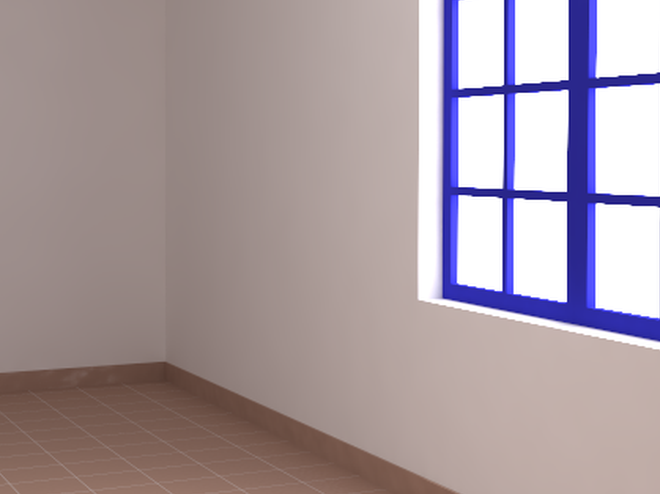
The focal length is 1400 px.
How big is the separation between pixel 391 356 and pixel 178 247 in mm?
2560

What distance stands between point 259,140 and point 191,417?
1326 millimetres

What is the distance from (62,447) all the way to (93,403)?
1026 millimetres

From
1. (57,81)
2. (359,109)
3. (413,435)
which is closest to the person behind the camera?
(413,435)

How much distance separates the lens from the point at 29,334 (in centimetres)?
735

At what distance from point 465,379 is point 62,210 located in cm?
341

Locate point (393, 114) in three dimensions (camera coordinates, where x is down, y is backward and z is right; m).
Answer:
(-0.48, -5.00, 0.23)

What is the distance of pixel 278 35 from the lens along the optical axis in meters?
6.02

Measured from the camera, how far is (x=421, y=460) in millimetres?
4864

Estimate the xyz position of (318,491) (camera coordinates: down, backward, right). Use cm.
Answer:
(88, -509, -3)

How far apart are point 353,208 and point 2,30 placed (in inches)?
107

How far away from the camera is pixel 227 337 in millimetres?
6708

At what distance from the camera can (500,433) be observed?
4.35 m

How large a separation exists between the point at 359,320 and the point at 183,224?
2.21 meters

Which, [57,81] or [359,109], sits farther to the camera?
[57,81]

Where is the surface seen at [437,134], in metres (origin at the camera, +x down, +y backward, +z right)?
(-0.39, -4.84, 0.37)

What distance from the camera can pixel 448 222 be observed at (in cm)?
484

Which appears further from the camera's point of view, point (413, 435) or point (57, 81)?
point (57, 81)

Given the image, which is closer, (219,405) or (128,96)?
(219,405)

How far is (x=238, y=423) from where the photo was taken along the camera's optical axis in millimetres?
6379

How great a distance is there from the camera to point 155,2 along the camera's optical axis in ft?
24.6

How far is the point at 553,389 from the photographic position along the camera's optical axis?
406 cm

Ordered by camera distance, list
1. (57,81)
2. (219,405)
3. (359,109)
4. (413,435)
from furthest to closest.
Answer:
(57,81) → (219,405) → (359,109) → (413,435)
